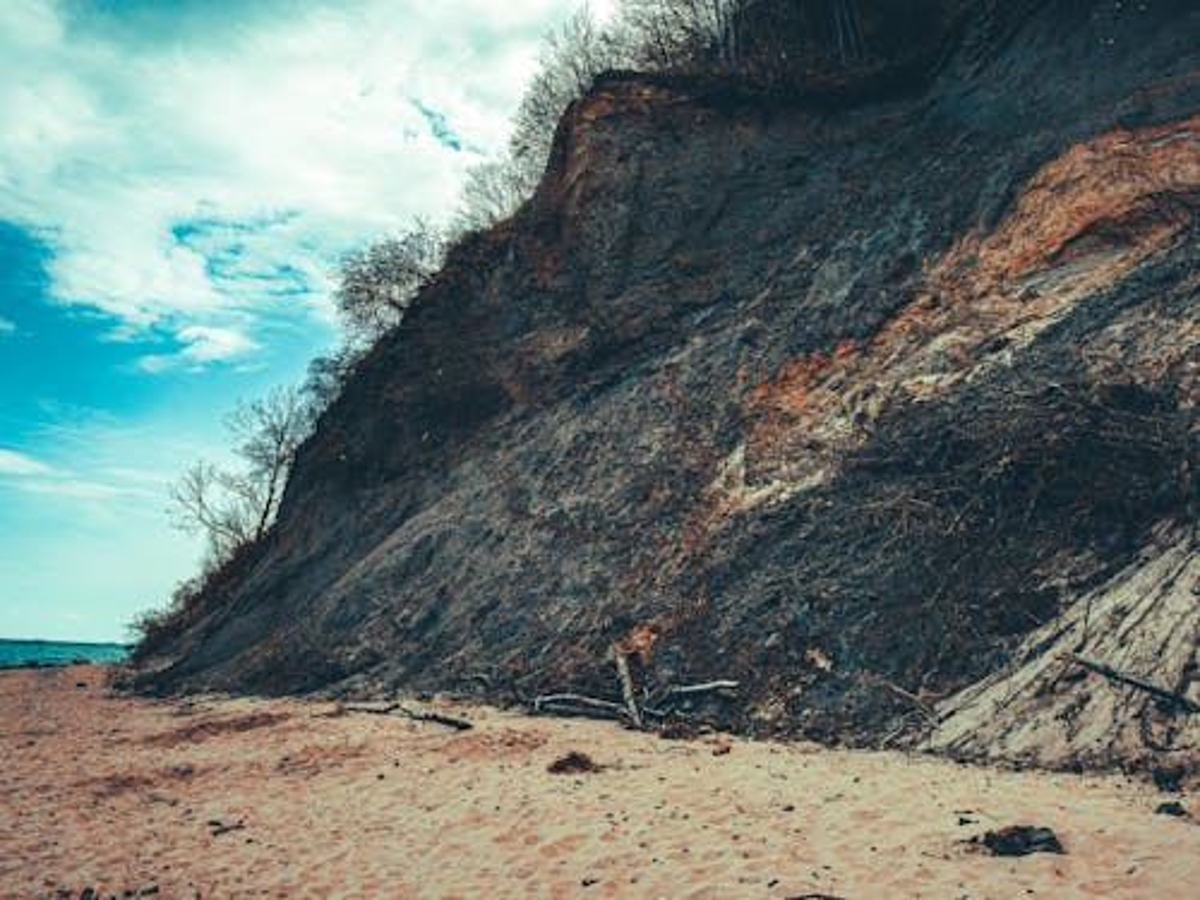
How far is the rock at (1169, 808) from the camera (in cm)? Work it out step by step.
Endpoints: (1155, 808), (1189, 813)
Physical size ~ 24.5 cm
Size in pixels = sqrt((1189 - 1155)**2 + (813 - 808)**2) = 34 px
Focal length ~ 770 px
Distance from the camera = focal length * physical size / size in pixels = 770 * 24.5 / 34 = 554.9 cm
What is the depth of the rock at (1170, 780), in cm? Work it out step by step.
Endpoints: (1150, 777), (1185, 777)
Physical size ~ 27.7 cm
Size in pixels = 1185 - 1150 = 35 px
Distance from the camera = focal length * physical size / size in pixels = 770 * 27.7 / 35 = 609.4 cm
